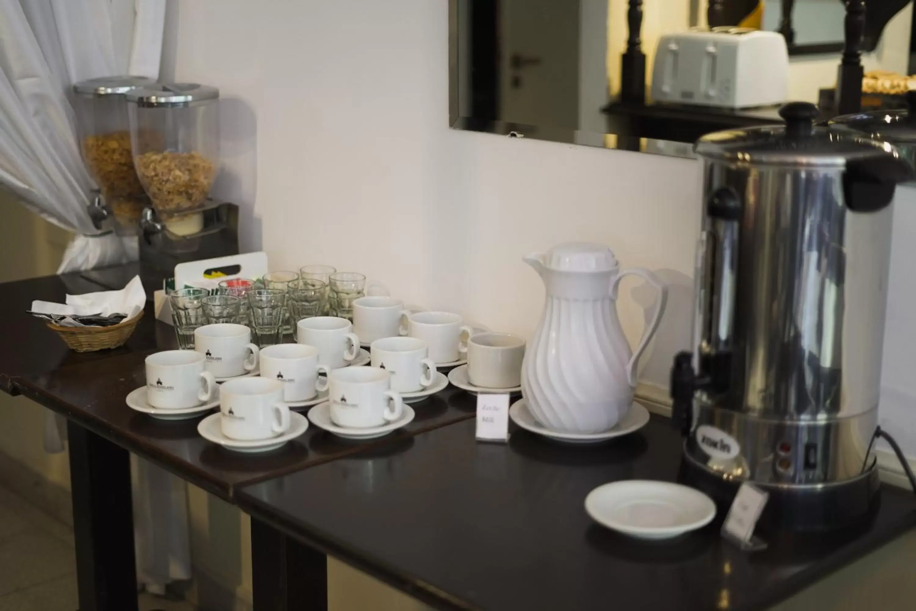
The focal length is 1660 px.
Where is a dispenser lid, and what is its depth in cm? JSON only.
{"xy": [791, 142], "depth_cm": 204.1}
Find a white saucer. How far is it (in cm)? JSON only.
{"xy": [572, 437], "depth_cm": 232.1}
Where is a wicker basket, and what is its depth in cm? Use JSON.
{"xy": [97, 335], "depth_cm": 270.7}
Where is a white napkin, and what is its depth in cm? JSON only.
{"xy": [99, 302], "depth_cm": 281.9}
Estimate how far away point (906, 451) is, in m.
2.269
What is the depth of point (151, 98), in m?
3.042
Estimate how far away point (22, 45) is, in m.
3.063
